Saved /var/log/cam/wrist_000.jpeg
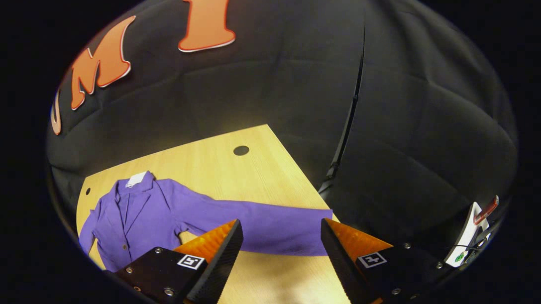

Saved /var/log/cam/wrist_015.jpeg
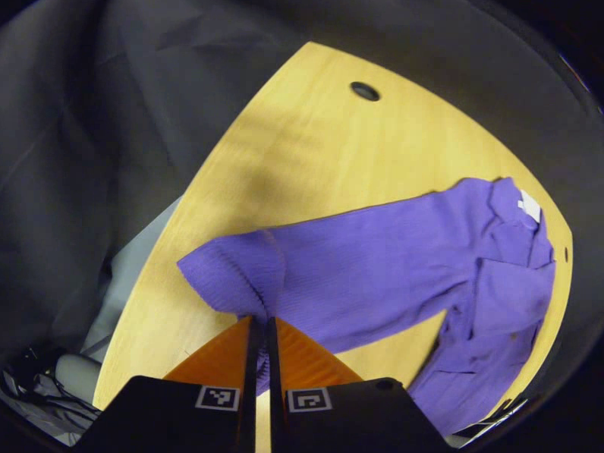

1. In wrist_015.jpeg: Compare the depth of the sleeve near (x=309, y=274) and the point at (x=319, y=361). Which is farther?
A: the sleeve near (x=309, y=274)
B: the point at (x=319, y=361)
A: the sleeve near (x=309, y=274)
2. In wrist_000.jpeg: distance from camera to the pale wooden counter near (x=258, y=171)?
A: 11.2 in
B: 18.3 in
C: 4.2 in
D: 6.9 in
B: 18.3 in
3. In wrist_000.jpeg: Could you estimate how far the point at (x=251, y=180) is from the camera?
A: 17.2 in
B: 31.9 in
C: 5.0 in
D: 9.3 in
A: 17.2 in
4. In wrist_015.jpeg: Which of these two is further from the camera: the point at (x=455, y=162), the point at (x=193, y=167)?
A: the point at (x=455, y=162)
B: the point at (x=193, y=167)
B: the point at (x=193, y=167)
